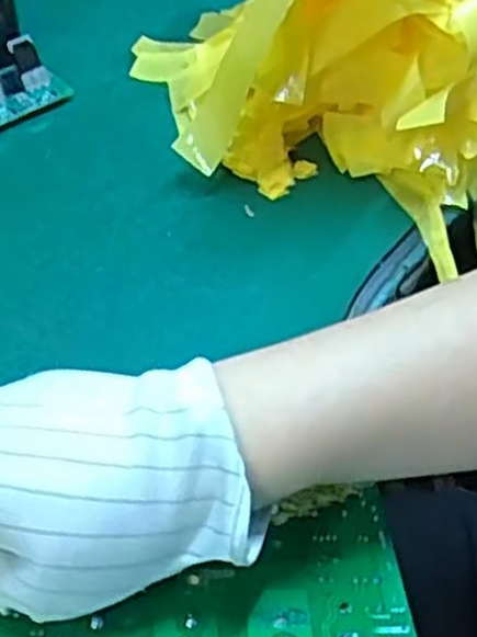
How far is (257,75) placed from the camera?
1.543 feet

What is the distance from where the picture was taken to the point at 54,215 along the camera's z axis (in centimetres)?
48.8

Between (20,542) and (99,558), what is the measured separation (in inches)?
0.93

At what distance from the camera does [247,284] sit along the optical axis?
1.507 ft

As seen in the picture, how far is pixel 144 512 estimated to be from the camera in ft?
0.877

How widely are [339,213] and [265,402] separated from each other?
0.779 feet

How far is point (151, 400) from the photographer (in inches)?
11.20

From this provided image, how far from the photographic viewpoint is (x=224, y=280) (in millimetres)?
461

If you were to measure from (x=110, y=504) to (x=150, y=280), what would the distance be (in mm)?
206

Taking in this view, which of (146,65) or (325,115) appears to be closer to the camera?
(325,115)

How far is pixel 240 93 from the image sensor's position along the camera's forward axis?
1.562 feet

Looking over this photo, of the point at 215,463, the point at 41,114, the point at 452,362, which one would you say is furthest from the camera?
the point at 41,114

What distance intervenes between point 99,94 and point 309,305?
217 mm

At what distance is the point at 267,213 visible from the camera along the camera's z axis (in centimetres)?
49.8

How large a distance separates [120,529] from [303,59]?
11.88 inches

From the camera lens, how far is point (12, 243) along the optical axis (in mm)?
472

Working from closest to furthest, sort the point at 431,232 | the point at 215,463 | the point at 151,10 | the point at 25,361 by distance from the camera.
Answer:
the point at 215,463, the point at 25,361, the point at 431,232, the point at 151,10

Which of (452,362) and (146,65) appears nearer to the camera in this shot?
(452,362)

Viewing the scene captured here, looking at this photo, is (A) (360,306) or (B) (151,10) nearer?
(A) (360,306)

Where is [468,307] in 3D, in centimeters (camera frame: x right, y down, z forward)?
(8.7, -0.4, 31.8)

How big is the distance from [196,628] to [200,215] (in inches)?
10.13

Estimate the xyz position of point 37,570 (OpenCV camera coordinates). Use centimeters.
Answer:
(-5.9, 7.5, 26.5)

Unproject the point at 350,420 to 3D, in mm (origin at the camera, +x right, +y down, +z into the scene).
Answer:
(38, 34, 288)
